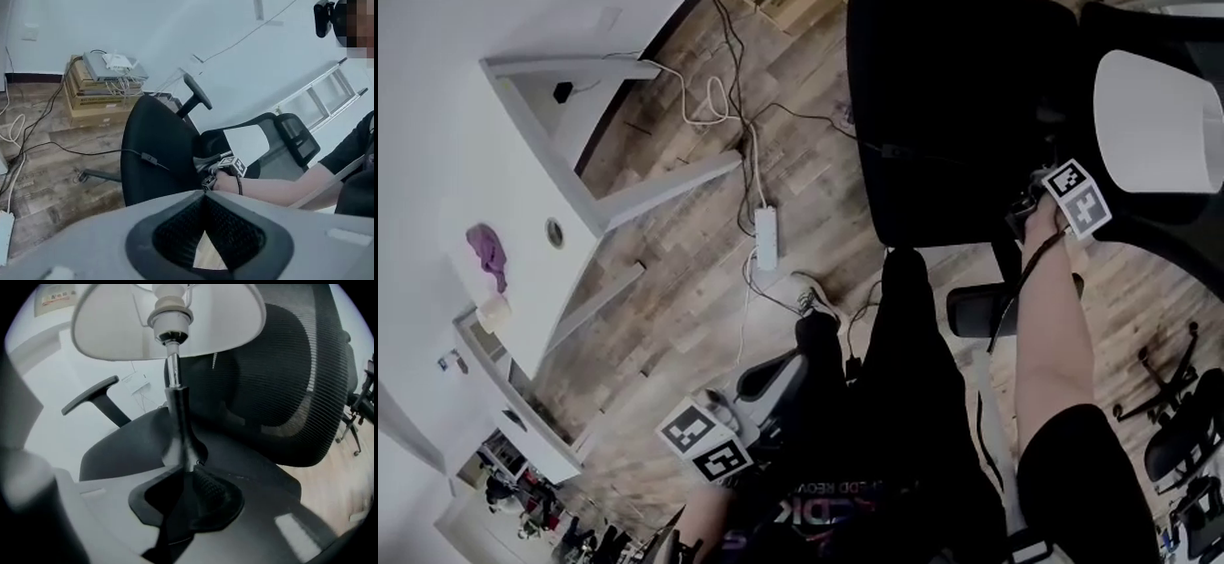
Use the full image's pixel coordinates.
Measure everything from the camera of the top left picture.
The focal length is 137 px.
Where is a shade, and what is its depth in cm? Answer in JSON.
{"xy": [255, 146], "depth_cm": 58.8}
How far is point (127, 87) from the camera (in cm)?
81.9
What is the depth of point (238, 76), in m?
1.41
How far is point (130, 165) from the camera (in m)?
0.37
